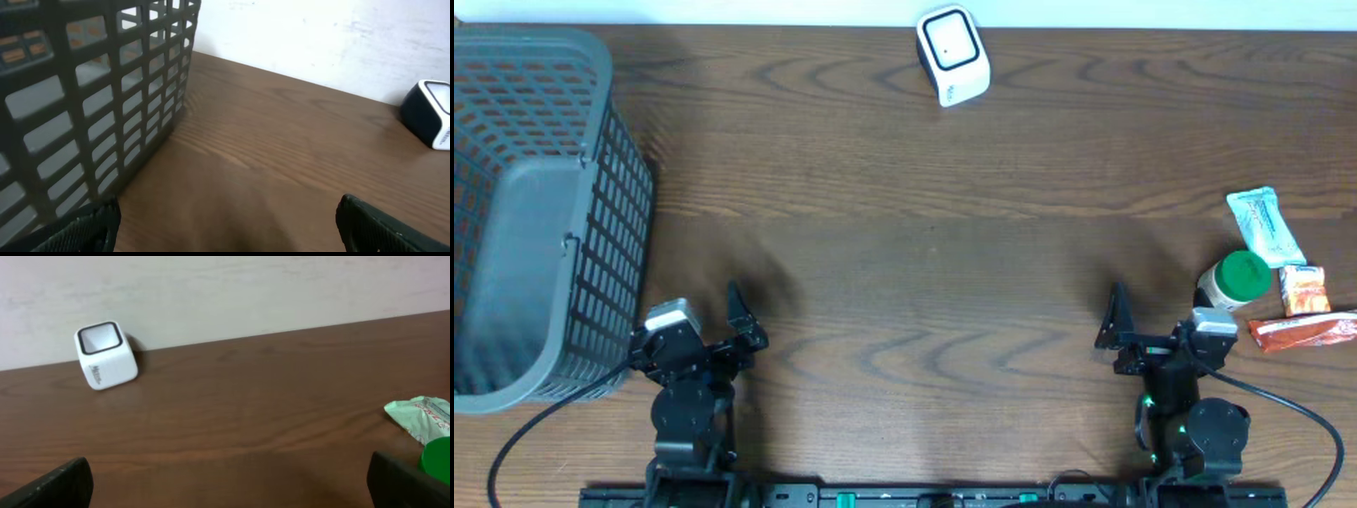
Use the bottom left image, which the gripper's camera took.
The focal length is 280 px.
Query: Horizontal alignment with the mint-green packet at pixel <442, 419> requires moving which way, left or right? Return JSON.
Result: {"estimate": "right"}
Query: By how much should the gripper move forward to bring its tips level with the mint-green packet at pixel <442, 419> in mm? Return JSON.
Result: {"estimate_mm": 177}
